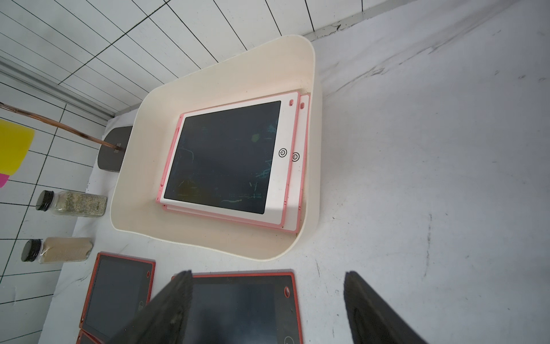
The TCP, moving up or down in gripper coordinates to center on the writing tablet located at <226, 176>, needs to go 58 millimeters down.
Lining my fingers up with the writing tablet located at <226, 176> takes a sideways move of 69 millimeters to the left.
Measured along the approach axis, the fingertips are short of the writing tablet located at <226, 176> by 215 millimeters.
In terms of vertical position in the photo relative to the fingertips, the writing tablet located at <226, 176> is further up.
